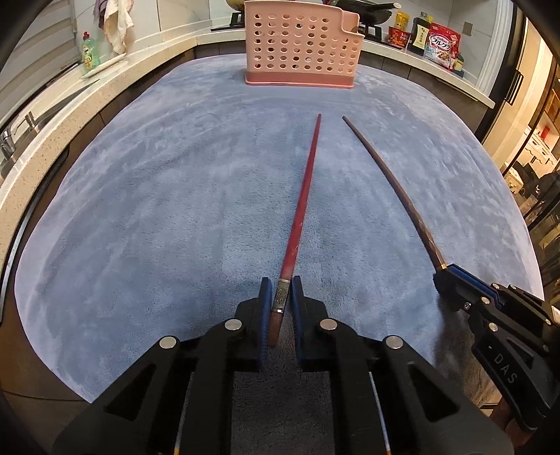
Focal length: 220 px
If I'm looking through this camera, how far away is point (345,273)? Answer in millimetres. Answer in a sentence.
Point (345,273) is at a depth of 132 millimetres.
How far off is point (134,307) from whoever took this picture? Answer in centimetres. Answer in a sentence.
Looking through the camera, point (134,307) is about 11.0 centimetres away.
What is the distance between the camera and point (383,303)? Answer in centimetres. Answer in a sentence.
In camera coordinates, point (383,303) has a depth of 12.1 centimetres.
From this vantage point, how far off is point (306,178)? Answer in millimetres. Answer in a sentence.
The camera sees point (306,178) at a depth of 172 millimetres.
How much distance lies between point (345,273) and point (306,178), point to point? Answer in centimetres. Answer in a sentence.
The direct distance between point (345,273) and point (306,178) works out to 8.3 centimetres.
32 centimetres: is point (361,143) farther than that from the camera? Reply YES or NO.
NO
